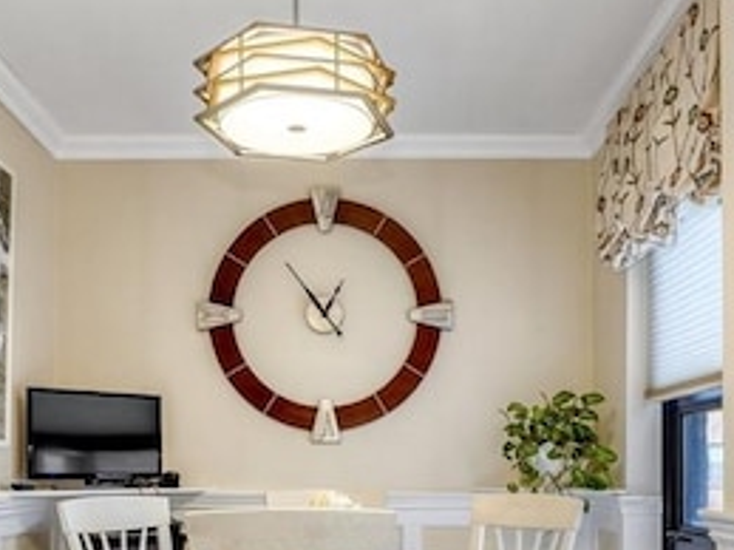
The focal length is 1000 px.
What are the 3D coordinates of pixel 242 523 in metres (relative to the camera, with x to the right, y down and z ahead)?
(-0.28, 0.56, 2.24)

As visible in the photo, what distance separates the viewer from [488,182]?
4.58m

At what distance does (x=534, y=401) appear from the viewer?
4404 mm

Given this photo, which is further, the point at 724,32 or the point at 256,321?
the point at 256,321

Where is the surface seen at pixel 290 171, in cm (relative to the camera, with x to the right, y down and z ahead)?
(-33, -45, 466)

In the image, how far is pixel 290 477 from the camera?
4.44m

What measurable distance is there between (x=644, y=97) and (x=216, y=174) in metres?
2.04

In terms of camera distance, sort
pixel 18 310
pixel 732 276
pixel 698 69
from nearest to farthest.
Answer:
pixel 732 276 → pixel 698 69 → pixel 18 310

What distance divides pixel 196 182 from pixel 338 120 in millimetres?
1990

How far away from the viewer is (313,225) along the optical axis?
4.59 m

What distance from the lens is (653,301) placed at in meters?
3.88

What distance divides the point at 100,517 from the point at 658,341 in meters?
2.14

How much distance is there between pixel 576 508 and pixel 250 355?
1.86 metres

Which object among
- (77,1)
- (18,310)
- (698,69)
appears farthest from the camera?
(18,310)

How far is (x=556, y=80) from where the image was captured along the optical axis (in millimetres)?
3894

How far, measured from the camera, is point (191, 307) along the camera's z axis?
460cm

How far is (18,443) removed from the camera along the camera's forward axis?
4045mm

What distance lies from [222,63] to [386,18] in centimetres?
91

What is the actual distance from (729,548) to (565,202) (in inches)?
99.3

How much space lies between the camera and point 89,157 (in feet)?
15.5

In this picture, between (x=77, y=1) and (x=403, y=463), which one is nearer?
(x=77, y=1)

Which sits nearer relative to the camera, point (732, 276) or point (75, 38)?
point (732, 276)

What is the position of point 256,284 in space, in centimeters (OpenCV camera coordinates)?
(-48, 6, 458)
